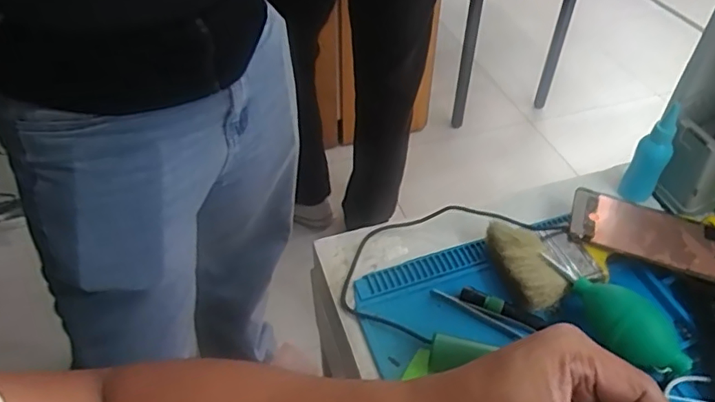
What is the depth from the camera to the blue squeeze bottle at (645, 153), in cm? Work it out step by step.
Edges: (678, 102), (628, 201)
True span across the line of sight ≈ 11.8 cm
Apparent span = √((678 − 628)² + (201 − 102)²) = 111 px
Focal length ≈ 540 px
Depth = focal length × true span / apparent span = 540 × 11.8 / 111 = 57.4 cm
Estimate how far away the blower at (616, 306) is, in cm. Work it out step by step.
Edges: (541, 257), (690, 358)
True span across the line of sight ≈ 14.9 cm
Apparent span = √((690 − 541)² + (358 − 257)²) = 180 px
Depth = focal length × true span / apparent span = 540 × 14.9 / 180 = 44.7 cm
